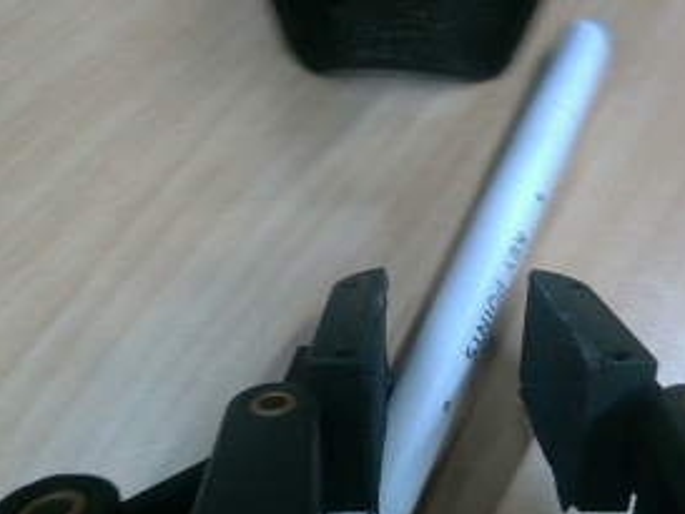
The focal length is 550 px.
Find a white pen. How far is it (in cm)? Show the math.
Pixel: (460, 319)
Edges: (435, 298), (492, 324)
Size in the image = √((492 - 435)² + (324 - 298)²) = 63 px
Real size ≈ 1.3 cm
Distance from the camera = focal length × real size / size in the image = 550 × 1.3 / 63 = 11.3 cm
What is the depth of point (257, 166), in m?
0.13
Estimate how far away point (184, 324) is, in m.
0.11
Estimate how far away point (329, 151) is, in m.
0.13
